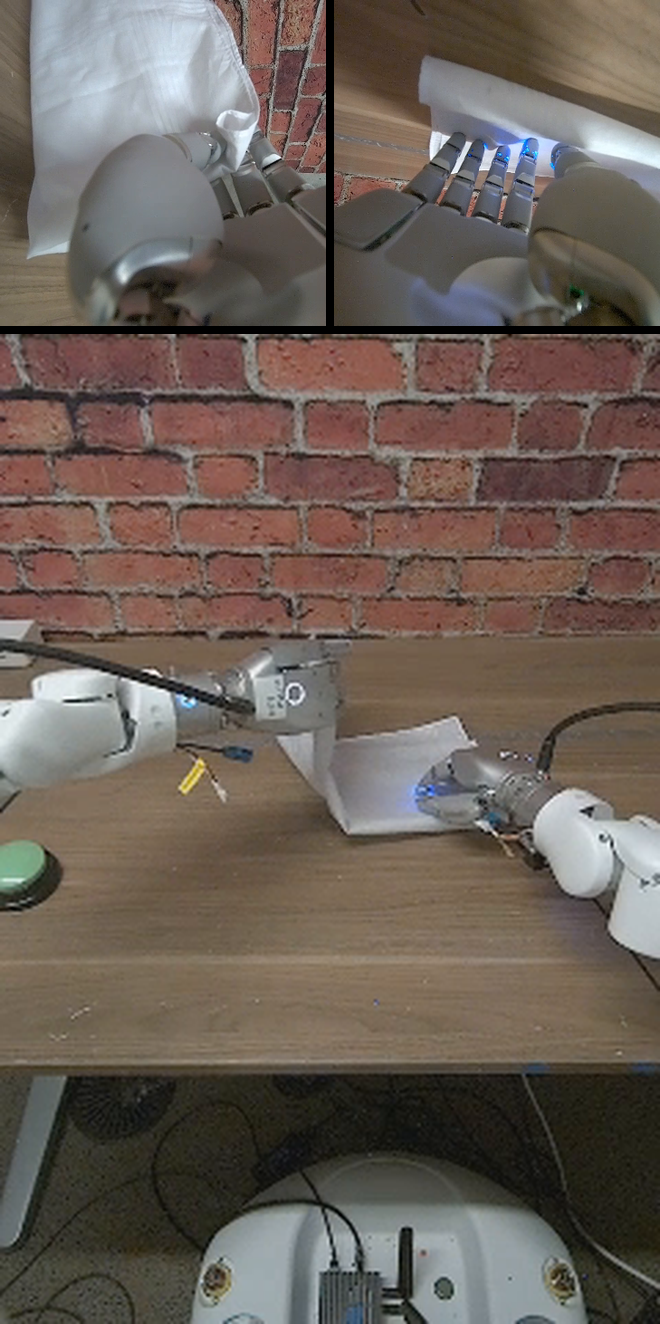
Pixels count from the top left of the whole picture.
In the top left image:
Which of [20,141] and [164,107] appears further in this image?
[20,141]

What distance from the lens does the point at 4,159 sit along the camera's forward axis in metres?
0.197

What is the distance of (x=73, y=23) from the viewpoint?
192 millimetres

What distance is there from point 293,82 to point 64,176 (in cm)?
54.5

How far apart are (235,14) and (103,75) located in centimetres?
36.9

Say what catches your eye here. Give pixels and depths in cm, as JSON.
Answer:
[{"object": "handkerchief", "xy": [129, 90], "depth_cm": 17.1}]

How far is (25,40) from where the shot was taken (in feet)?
0.657

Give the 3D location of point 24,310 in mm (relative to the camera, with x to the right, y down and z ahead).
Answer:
(-132, 133, 219)

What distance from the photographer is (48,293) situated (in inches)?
9.42

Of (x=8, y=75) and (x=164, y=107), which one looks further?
(x=8, y=75)

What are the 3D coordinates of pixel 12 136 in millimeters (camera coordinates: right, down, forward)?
(-128, -21, 201)

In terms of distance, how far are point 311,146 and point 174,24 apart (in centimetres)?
70.7

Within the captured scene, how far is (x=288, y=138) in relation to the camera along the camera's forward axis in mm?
647

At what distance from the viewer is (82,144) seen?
177 millimetres

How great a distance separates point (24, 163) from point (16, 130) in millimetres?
28

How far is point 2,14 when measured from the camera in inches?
7.44

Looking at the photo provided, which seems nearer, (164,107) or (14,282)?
(164,107)

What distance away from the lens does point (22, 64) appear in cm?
20.0
